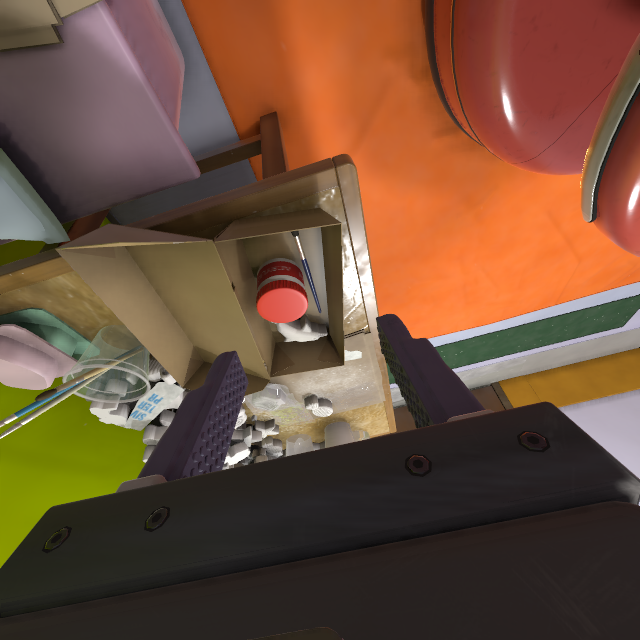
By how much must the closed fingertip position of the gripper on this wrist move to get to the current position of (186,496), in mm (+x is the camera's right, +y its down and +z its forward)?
(-22, 20, -91)

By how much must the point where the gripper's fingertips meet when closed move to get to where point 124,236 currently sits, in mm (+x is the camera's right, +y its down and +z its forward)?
(-140, -77, 71)

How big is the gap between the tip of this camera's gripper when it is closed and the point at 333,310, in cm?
18.8

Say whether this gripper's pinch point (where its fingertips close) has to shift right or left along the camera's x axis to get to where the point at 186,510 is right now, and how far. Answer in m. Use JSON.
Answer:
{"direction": "left", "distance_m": 0.020}

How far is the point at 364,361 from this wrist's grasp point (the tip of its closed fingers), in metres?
0.320

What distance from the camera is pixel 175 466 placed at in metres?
0.087

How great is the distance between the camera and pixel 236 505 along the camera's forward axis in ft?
0.184

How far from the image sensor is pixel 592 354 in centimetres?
130.0

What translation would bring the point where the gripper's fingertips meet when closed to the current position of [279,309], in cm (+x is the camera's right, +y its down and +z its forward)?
(-3.3, -2.5, 12.9)

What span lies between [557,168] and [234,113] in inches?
18.81

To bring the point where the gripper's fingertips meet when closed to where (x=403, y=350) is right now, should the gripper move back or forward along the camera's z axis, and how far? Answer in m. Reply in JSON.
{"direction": "back", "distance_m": 0.038}

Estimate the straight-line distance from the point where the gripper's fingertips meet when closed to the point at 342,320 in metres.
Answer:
0.166

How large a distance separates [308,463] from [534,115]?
48.0 centimetres

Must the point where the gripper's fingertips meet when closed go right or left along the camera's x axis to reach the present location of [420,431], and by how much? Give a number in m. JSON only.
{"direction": "right", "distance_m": 0.026}

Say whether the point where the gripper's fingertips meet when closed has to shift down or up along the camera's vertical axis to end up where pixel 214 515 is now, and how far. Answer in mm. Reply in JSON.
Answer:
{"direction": "down", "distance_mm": 21}

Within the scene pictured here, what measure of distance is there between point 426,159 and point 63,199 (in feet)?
1.779

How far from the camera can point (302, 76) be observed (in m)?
0.432

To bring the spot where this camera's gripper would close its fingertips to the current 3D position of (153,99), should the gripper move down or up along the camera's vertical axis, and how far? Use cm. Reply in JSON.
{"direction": "up", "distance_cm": 17.4}

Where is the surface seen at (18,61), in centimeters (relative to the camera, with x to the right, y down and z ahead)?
(-19.3, -16.5, 19.2)

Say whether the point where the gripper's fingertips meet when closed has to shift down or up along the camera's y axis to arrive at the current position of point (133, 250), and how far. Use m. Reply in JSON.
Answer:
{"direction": "up", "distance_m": 0.076}
